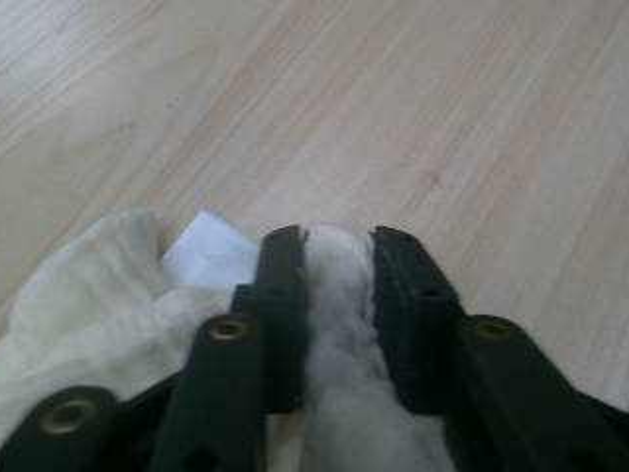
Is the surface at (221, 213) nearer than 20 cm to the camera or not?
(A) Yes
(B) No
A
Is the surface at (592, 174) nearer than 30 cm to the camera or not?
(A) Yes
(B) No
A
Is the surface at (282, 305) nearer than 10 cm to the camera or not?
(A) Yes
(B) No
A
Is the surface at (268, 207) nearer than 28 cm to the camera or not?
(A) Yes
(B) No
A
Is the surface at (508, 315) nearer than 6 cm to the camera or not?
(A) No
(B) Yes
A
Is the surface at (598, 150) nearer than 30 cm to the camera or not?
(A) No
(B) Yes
B
